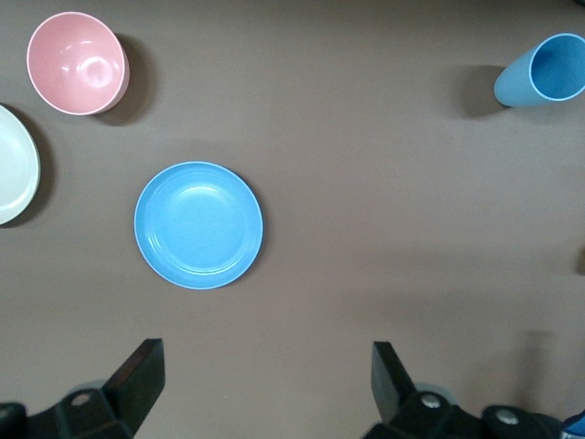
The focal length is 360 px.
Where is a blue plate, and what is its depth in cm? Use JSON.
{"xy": [197, 217], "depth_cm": 55.7}
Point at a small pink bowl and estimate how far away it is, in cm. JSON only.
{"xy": [76, 57], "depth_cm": 51.9}
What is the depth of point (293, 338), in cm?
58.8
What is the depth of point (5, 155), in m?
0.54
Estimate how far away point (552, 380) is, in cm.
59.0
